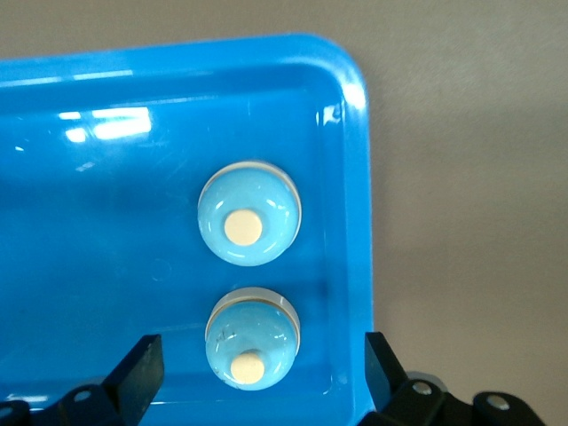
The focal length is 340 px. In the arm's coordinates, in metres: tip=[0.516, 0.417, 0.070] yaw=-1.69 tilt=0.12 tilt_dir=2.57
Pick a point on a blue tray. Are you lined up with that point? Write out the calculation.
Blue tray: pixel (115, 138)
Going straight down, the gripper lands at: (274, 279)
Error right in the picture ≈ -0.097 m
Error up in the picture ≈ 0.096 m
Picture right, in the arm's axes = (cos(yaw), sin(yaw)) = (cos(-1.69), sin(-1.69)) = (-0.119, -0.993)
Picture up, in the arm's axes = (-sin(yaw), cos(yaw)) = (0.993, -0.119)
Move = error right × picture right + error up × picture up = -0.097 × (-0.119, -0.993) + 0.096 × (0.993, -0.119) = (0.107, 0.085) m
New position = tip + move = (0.516, 0.417) + (0.107, 0.085) = (0.623, 0.502) m
Distance to move = √(0.107² + 0.085²) = 0.137 m
Lined up (within 0.02 m)? 0.137 ≥ 0.02, so no
